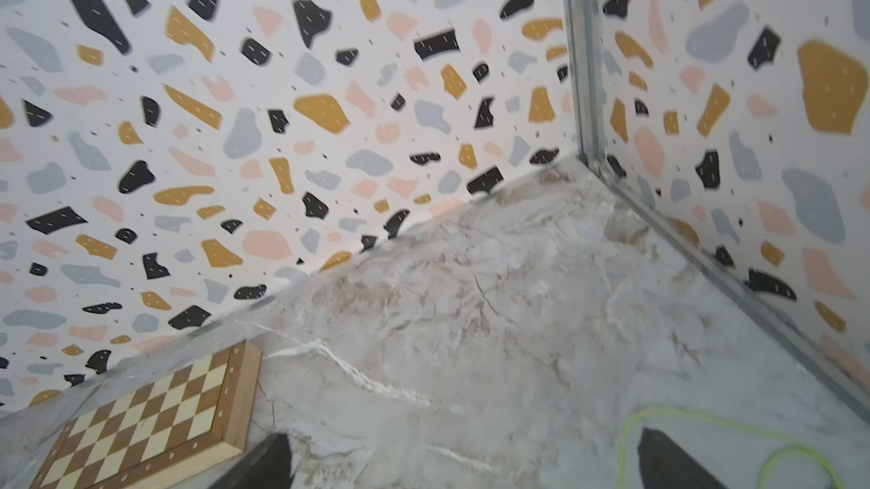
Question: Sideways distance, fingertips to the chessboard at column 171, row 429? Give it in inches.
Answer: left: 12.4

Question: I want to know how far the chessboard at column 171, row 429 is from the camera. Give it in inches.
Answer: 14.9

